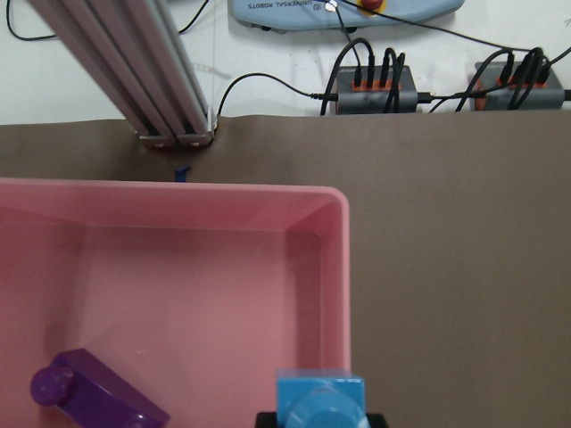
the spot at (296, 111) camera range (m) = 0.520
the spot at (95, 353) range from camera (m) = 0.349
viewer distance to the spot at (216, 199) (m) = 0.297
depth diff the spot at (473, 269) - the spot at (142, 93) (m) = 0.062
distance camera to the spot at (527, 120) (m) = 0.401
